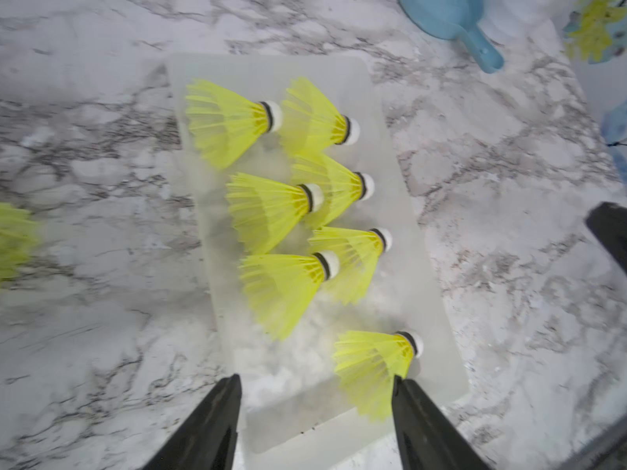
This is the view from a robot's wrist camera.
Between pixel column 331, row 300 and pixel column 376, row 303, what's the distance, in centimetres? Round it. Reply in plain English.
approx 5 cm

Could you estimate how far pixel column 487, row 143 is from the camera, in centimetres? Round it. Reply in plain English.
Estimated at 36 cm.

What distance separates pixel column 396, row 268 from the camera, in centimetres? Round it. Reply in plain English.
Roughly 27 cm from the viewpoint.

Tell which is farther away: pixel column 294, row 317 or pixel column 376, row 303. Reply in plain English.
That's pixel column 376, row 303.

